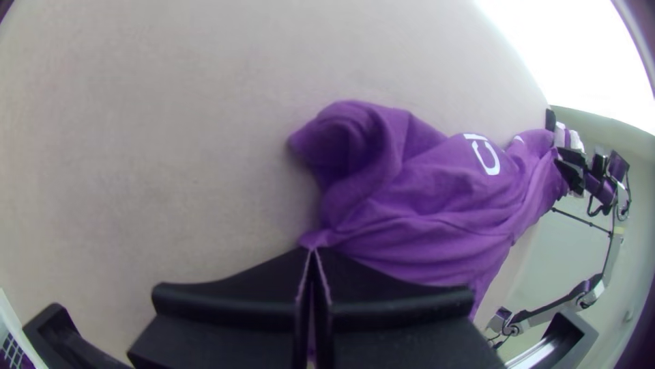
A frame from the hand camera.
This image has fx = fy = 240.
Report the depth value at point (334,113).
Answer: 0.091 m.
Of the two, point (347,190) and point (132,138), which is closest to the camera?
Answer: Point (132,138).
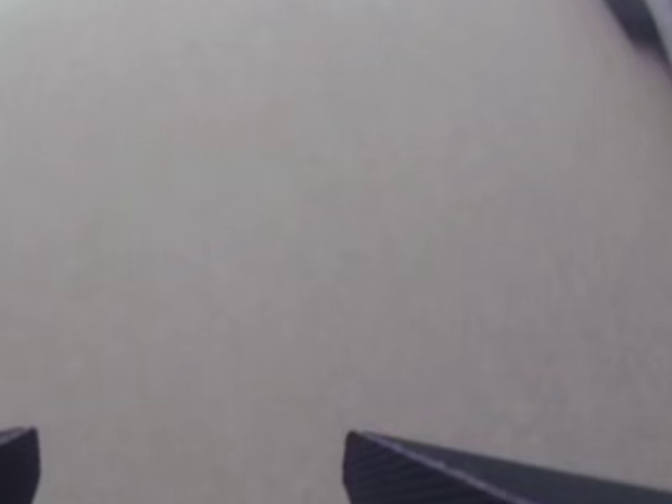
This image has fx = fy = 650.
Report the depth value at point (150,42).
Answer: 0.299 m.
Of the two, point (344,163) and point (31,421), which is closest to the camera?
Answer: Point (31,421).
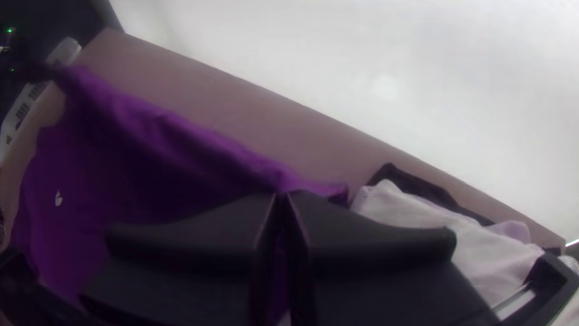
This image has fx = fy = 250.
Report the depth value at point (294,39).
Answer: 0.369 m.
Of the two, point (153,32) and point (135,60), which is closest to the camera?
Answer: Point (135,60).
